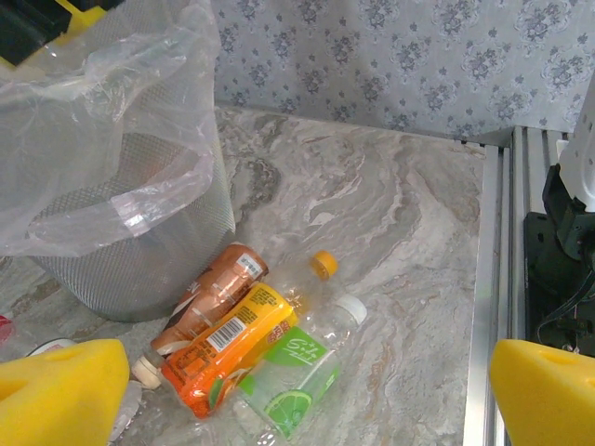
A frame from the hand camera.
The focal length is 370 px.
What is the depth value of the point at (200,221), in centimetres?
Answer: About 36.4 centimetres from the camera.
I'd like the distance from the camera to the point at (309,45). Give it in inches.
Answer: Roughly 25.7 inches.
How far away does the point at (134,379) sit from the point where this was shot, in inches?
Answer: I'd say 13.8 inches.
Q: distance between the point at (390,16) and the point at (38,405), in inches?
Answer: About 25.6 inches apart.
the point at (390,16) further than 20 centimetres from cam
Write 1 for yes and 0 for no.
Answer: 1
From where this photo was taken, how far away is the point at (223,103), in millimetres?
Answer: Depth: 814 millimetres.
